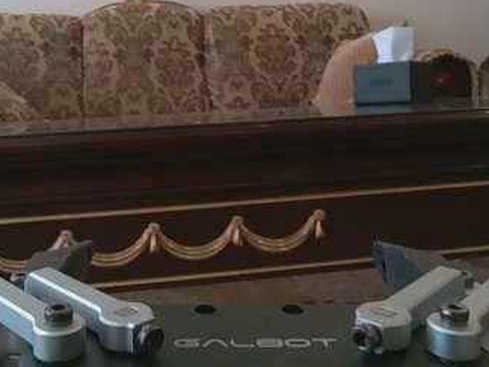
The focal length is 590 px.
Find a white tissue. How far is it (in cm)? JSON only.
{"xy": [396, 41], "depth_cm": 117.6}
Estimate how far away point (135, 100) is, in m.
2.487
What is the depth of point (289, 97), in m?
2.436
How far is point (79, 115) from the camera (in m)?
2.441
